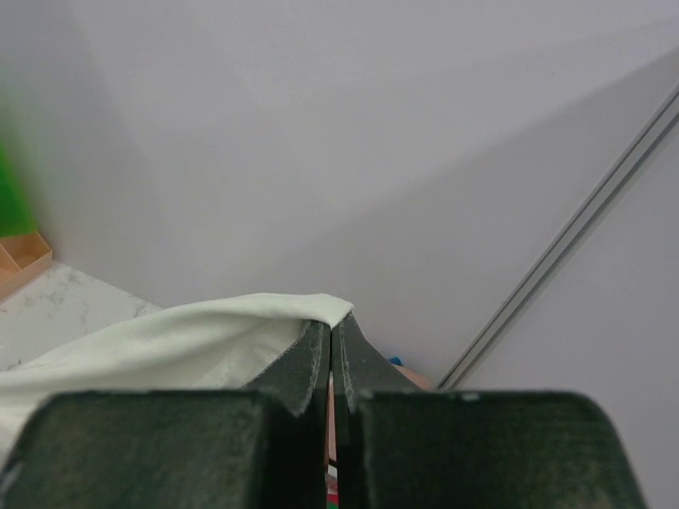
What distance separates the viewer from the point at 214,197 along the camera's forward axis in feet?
2.56

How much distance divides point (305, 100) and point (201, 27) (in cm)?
19.5

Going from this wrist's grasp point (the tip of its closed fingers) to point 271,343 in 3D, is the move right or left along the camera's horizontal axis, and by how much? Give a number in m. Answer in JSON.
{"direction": "left", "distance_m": 0.021}

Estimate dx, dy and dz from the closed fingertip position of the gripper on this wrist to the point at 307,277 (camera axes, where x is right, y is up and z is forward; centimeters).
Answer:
(-5.8, -2.2, 68.0)

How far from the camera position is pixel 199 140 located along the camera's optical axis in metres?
0.73

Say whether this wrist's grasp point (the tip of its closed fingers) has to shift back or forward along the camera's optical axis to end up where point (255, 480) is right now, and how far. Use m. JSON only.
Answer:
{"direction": "back", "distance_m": 0.117}

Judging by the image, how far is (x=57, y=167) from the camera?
2.647ft

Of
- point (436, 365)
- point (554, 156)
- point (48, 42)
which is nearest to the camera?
point (554, 156)

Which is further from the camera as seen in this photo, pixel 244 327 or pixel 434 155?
pixel 434 155

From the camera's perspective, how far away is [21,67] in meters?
0.72

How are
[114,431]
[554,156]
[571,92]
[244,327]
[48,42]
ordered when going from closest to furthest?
[114,431], [244,327], [571,92], [554,156], [48,42]

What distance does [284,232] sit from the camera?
790 millimetres

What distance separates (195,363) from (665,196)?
71.3 centimetres

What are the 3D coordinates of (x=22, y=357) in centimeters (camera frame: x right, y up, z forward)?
(-55.5, -18.1, 72.3)

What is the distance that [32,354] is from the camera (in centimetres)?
73.5

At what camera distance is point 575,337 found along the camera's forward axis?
0.74 metres

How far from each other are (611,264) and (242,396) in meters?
0.78

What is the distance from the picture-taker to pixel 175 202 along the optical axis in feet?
2.62

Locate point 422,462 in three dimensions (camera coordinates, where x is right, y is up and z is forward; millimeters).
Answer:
(6, -15, 30)

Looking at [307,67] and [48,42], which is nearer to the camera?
[307,67]

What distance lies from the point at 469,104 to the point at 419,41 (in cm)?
11.9

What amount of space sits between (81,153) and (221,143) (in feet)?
0.95

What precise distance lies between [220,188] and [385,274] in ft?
1.15

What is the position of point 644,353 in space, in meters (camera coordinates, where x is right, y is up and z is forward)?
(0.544, -0.174, 0.726)

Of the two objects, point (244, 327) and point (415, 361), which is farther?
point (415, 361)

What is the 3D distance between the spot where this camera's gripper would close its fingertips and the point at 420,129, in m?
0.57

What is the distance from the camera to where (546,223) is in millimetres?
693
